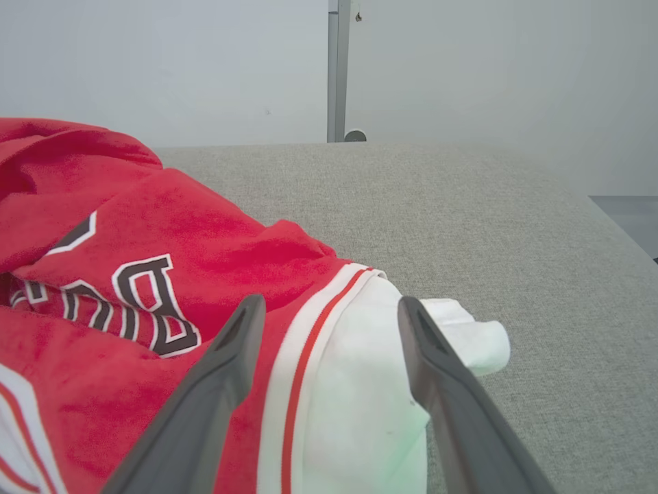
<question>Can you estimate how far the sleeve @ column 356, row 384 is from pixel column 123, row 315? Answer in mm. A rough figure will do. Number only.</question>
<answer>118</answer>
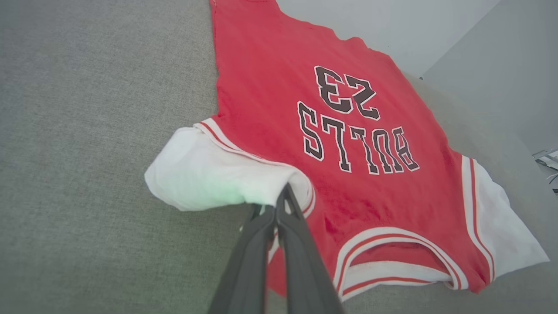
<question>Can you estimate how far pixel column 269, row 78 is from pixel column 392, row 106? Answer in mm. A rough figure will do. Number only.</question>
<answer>176</answer>
